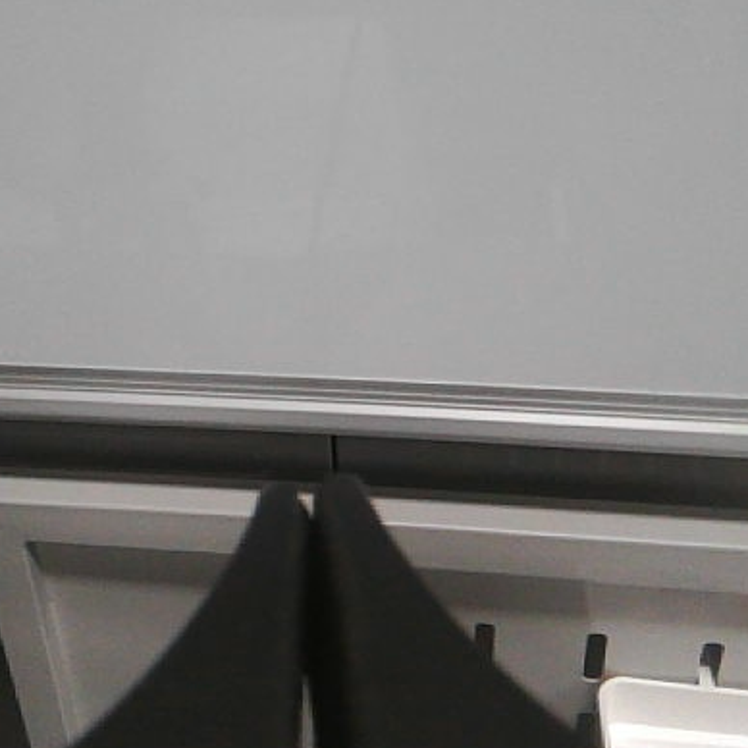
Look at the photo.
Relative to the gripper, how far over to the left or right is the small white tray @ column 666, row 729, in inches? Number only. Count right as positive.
+5.1
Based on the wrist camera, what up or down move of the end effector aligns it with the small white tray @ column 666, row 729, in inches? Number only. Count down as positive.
+7.8
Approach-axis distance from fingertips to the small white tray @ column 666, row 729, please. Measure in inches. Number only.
6.6
